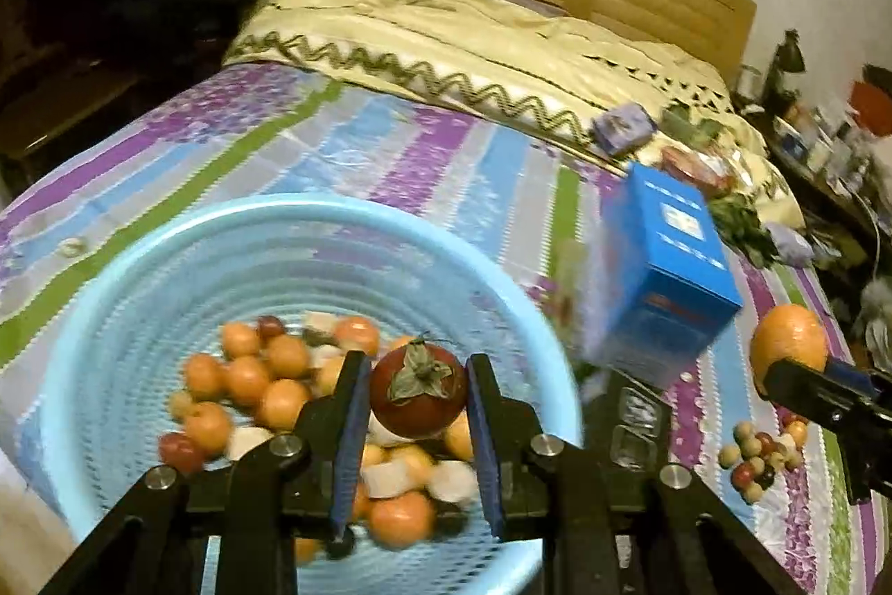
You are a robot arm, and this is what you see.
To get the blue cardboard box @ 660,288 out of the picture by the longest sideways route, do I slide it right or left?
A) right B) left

B

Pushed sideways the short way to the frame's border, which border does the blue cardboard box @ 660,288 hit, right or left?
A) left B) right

B

